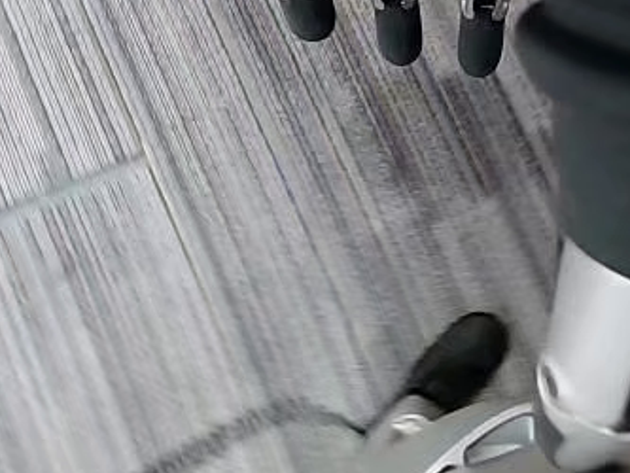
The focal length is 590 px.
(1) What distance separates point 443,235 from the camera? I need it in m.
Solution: 0.606 m
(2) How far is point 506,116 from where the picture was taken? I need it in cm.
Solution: 60.6 cm
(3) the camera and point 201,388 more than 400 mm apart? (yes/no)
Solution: yes
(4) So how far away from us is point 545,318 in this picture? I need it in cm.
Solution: 58.3 cm
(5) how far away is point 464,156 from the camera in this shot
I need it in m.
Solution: 0.610 m
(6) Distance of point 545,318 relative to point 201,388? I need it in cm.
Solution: 35.4 cm
